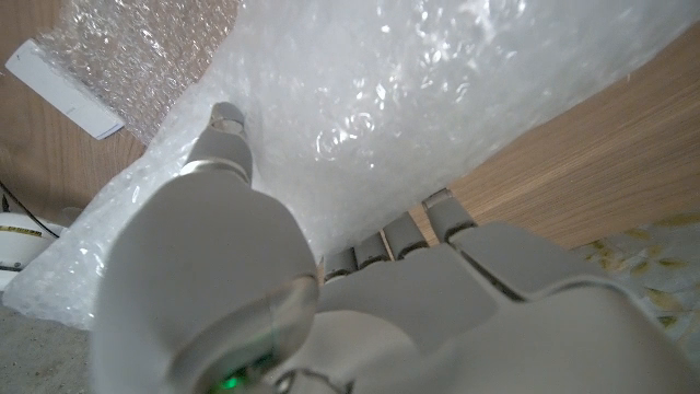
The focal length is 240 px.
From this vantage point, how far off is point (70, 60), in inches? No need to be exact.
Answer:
9 inches
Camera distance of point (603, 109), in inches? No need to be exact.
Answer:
9 inches
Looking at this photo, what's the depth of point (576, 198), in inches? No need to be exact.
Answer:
12 inches
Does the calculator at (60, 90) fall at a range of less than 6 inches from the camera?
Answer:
No
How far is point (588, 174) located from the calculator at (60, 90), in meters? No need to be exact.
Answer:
0.58 meters
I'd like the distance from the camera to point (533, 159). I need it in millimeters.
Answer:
269 millimeters
